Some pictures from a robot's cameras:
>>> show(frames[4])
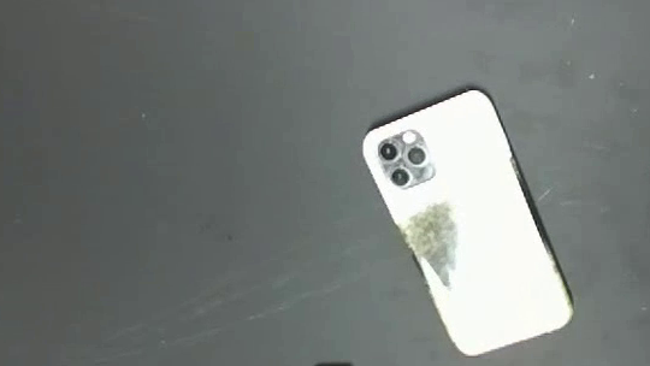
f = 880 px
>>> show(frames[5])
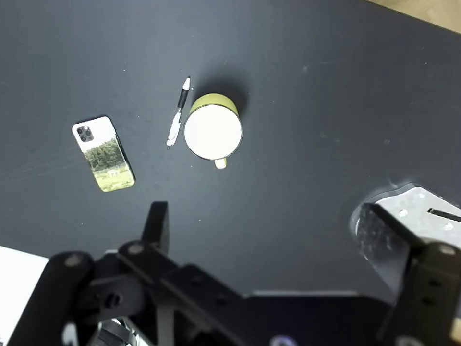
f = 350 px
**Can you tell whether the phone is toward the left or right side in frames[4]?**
right

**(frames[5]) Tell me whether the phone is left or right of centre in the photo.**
left

